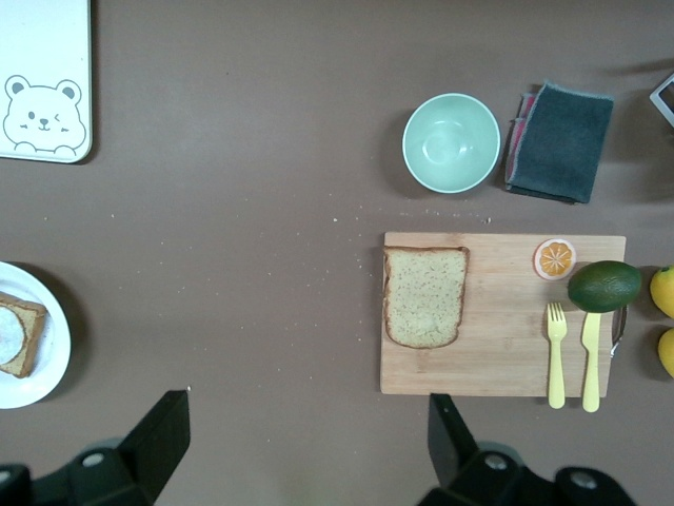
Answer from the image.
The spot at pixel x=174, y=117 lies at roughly 56.0 centimeters from the camera.
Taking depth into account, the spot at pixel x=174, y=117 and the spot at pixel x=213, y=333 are 31.3 centimeters apart.
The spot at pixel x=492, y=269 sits 56.4 centimeters from the camera.
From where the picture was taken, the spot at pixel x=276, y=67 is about 54.5 centimeters away.
